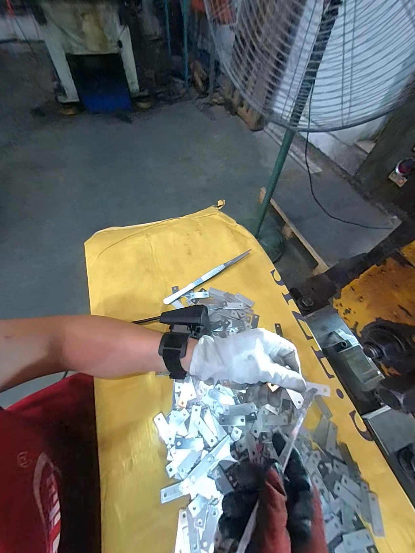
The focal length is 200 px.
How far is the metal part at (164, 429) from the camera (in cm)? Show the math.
Opposite edges: (156, 415), (172, 444)
True size across the line of sight ≈ 4.3 cm
Size in pixels = √((172 − 156)² + (444 − 415)²) = 33 px
Distance = focal length × true size / size in pixels = 200 × 4.3 / 33 = 26.1 cm
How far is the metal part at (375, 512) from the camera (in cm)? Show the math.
Opposite edges: (370, 491), (379, 538)
True size across the line of sight ≈ 5.6 cm
Size in pixels = √((379 − 370)² + (538 − 491)²) = 48 px
Distance = focal length × true size / size in pixels = 200 × 5.6 / 48 = 23.3 cm
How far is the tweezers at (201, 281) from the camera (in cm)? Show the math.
Opposite edges: (164, 303), (250, 251)
True size across the line of sight ≈ 19.0 cm
Size in pixels = √((250 − 164)² + (303 − 251)²) = 100 px
Distance = focal length × true size / size in pixels = 200 × 19.0 / 100 = 38.0 cm
